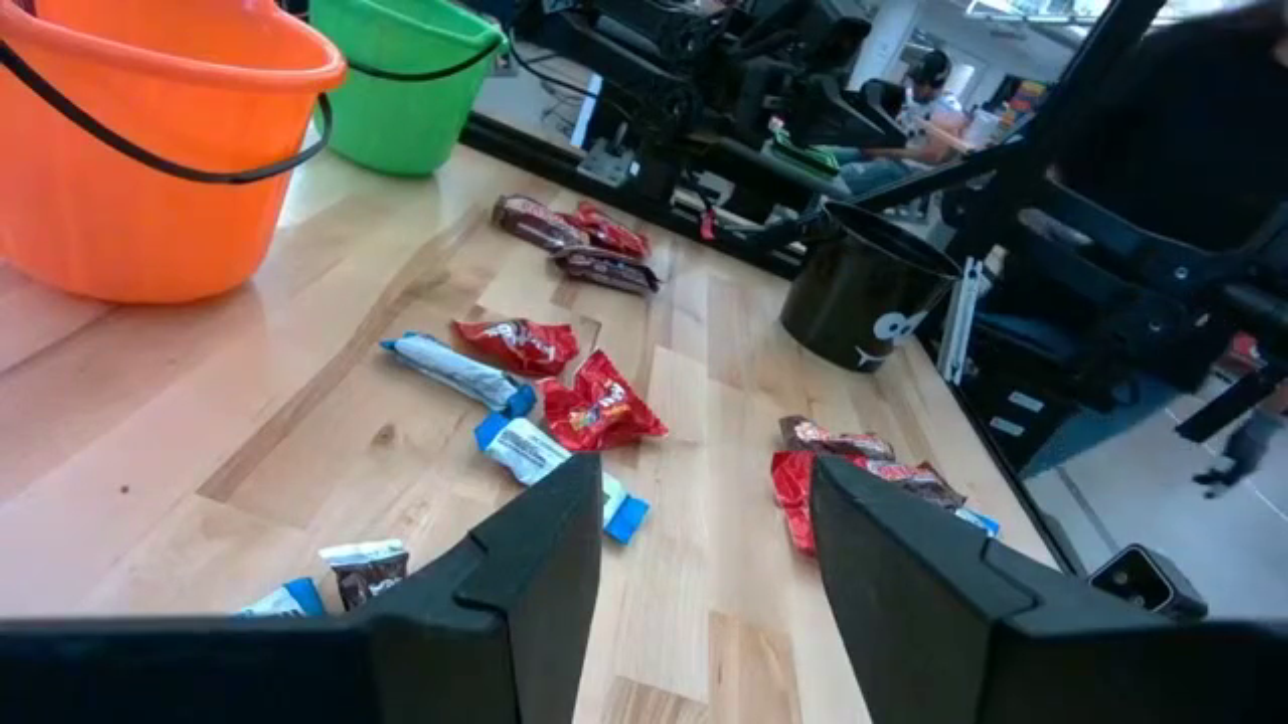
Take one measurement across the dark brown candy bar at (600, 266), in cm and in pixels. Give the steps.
True size ~ 9.7 cm
Edges: (554, 254), (660, 282)
Size in the image = sqrt((660 - 554)**2 + (282 - 254)**2) = 110 px
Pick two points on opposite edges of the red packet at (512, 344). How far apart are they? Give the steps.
True size ~ 7.1 cm
Edges: (463, 337), (577, 355)
Size in the image = sqrt((577 - 463)**2 + (355 - 337)**2) = 115 px
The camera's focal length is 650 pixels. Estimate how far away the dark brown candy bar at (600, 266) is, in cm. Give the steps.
Depth = focal length * true size / size in the image = 650 * 9.7 / 110 = 57.3 cm
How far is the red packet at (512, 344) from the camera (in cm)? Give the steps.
Depth = focal length * true size / size in the image = 650 * 7.1 / 115 = 40.1 cm
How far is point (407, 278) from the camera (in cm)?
44.1
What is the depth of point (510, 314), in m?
0.46
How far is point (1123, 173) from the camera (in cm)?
80.8
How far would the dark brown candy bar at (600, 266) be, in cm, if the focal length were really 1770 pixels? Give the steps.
Depth = focal length * true size / size in the image = 1770 * 9.7 / 110 = 156.1 cm
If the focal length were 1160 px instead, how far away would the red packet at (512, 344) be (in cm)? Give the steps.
Depth = focal length * true size / size in the image = 1160 * 7.1 / 115 = 71.6 cm
